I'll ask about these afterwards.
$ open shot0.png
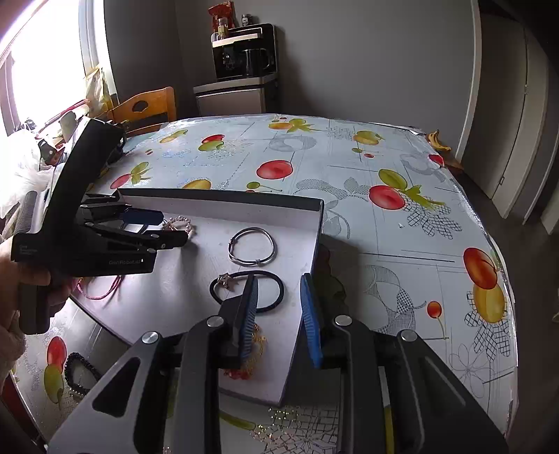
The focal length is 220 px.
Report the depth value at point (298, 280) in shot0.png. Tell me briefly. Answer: 18.0 cm.
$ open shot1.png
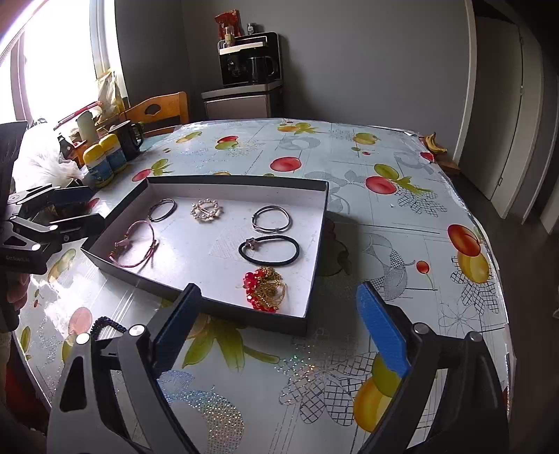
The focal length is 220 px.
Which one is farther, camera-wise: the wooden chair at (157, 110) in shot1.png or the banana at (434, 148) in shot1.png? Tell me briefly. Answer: The banana, I'd say.
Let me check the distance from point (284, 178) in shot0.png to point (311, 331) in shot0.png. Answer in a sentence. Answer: I'd say 24.6 cm.
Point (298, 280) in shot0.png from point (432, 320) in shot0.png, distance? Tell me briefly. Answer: Roughly 12.8 cm.
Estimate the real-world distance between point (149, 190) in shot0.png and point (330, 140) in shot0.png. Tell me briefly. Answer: Just about 33.1 cm.
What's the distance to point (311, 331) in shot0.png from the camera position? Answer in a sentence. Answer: It's 7.8 cm away.
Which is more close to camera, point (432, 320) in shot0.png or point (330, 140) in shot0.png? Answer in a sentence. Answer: Point (432, 320) in shot0.png is nearer.
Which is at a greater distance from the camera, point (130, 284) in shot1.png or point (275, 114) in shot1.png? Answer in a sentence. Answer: I think point (275, 114) in shot1.png.
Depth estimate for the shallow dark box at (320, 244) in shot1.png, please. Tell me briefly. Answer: Roughly 17.8 cm from the viewpoint.
